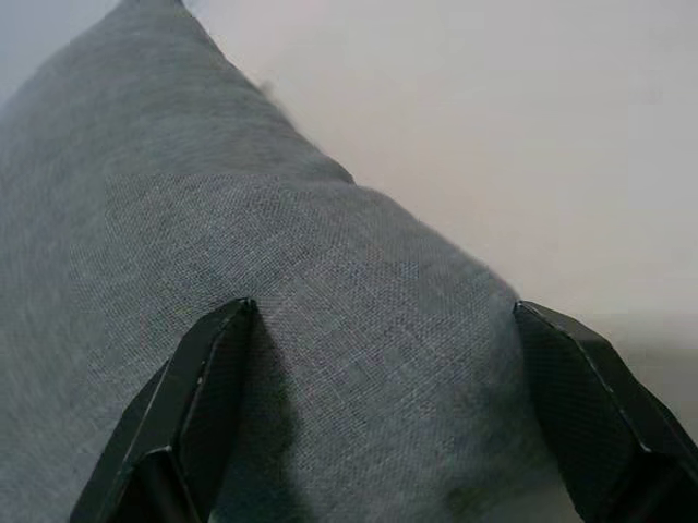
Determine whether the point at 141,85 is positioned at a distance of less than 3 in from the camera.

No

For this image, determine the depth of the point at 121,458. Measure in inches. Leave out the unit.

2.5

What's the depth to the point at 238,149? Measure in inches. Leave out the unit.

5.3

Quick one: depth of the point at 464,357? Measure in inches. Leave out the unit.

3.6

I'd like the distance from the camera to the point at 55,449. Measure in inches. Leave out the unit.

4.1

